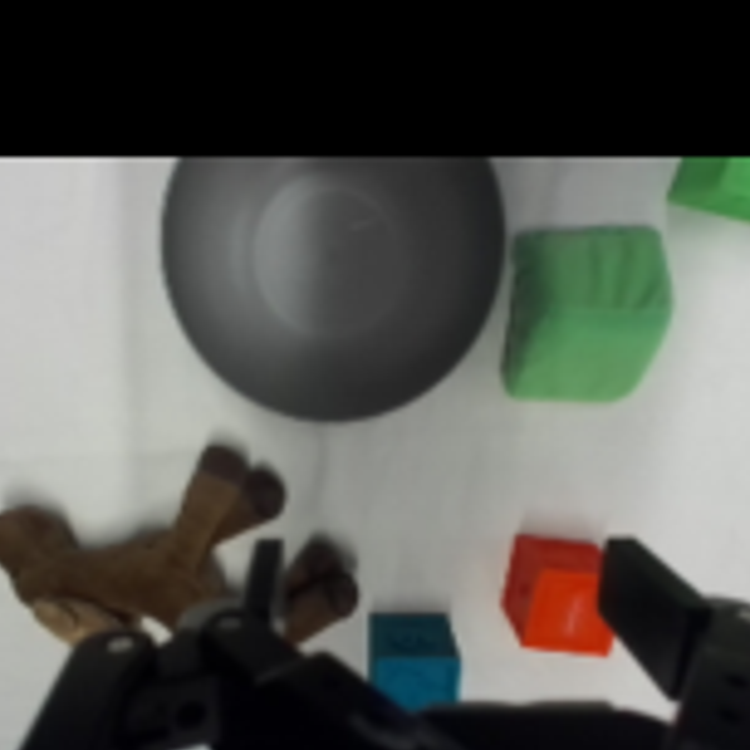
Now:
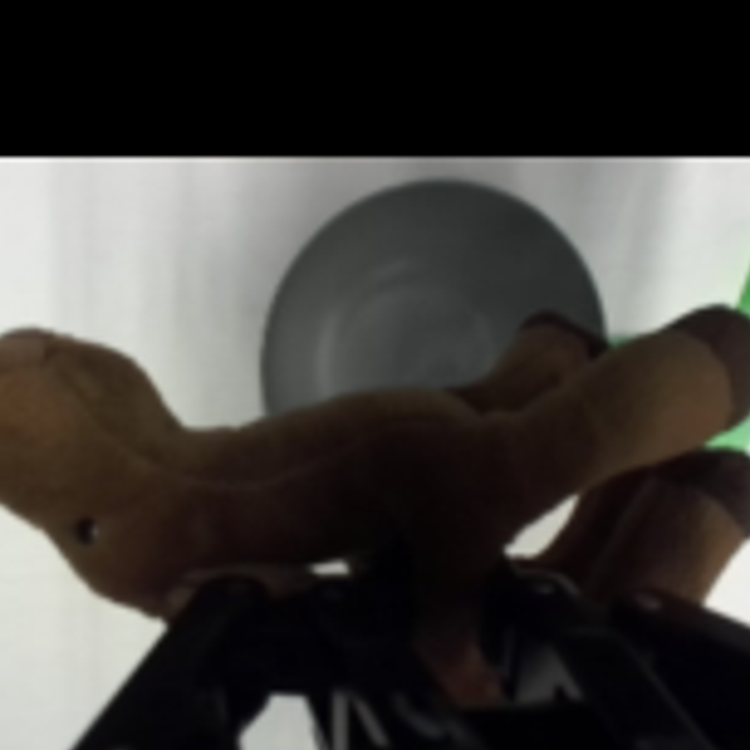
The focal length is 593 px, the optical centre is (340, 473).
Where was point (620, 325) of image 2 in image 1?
[546, 218]
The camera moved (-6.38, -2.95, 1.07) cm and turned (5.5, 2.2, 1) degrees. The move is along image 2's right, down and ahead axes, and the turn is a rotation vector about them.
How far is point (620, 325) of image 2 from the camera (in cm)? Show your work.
In image 1: (546, 218)
Lens distortion: small
With the camera's turn undone = (546, 218) rotated by (-5.5, -2.2, -1) degrees = (510, 282)
Disparity in x = 510 - 620 = -110 px
Pixels from centre = 510 - 340 = 170 px
Depth = (focal length × move right - pixels from centre × move ahead) / disparity = (593 × (-6.38) - 170 × 1.07) / (-110) = (-3783.34 - 181.9) / (-110) = -3965.24 / (-110) = 36.0 cm
